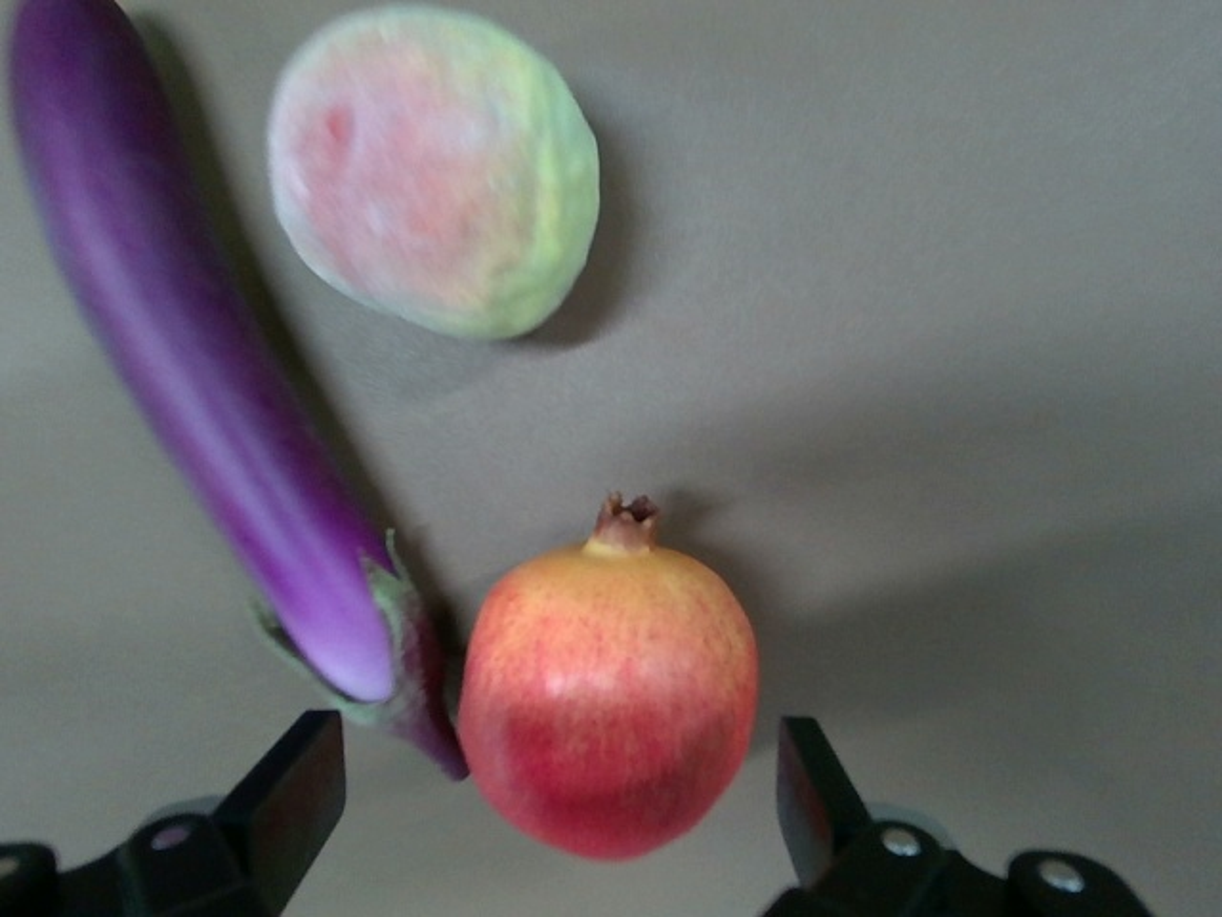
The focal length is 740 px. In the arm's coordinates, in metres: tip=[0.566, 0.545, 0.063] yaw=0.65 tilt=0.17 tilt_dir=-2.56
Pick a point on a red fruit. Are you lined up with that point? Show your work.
Red fruit: pixel (610, 696)
Going straight down, the gripper lands at: (567, 730)
Gap right in the image ≈ 0.010 m
Gap up in the image ≈ 0.010 m
Image right, in the arm's axes = (cos(yaw), sin(yaw)) = (cos(0.65), sin(0.65)) = (0.796, 0.605)
Image up, in the arm's axes = (-sin(yaw), cos(yaw)) = (-0.605, 0.796)
Move = gap right · image right + gap up · image up = 0.010 · (0.796, 0.605) + 0.010 · (-0.605, 0.796) = (0.002, 0.014) m
Target = tip + move = (0.566, 0.545) + (0.002, 0.014) = (0.568, 0.559) m
Distance to move = √(0.002² + 0.014²) = 0.014 m
Lined up (within 0.02 m)? 0.014 < 0.02, so yes
